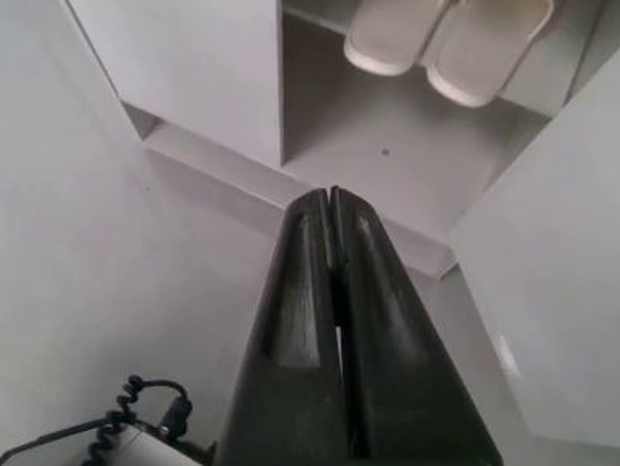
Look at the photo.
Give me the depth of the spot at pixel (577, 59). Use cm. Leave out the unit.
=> 52.0
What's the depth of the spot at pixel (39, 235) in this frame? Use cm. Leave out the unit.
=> 85.3
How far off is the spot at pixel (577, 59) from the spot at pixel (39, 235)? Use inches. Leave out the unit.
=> 31.9
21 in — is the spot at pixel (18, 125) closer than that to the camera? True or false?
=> False
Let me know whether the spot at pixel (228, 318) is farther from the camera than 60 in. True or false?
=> False
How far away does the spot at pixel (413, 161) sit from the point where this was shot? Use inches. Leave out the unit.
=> 29.5
